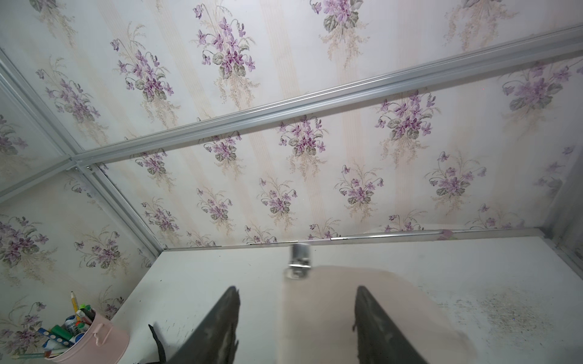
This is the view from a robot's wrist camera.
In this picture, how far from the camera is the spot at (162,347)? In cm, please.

48.4 centimetres.

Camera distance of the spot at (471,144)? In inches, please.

17.5 inches.

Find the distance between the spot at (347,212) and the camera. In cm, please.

59.5 centimetres.

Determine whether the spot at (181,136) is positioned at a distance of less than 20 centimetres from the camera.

Nope.

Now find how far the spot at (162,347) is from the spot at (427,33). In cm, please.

82.9 centimetres.

